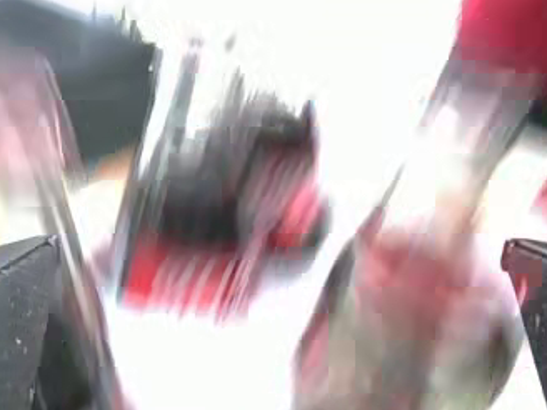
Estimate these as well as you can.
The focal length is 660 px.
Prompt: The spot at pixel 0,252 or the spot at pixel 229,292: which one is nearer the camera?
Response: The spot at pixel 0,252

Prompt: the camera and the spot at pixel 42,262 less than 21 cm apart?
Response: Yes

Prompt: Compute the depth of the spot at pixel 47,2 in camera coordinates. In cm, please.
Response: Roughly 57.6 cm

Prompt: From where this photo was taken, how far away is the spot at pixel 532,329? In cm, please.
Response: Roughly 10.0 cm

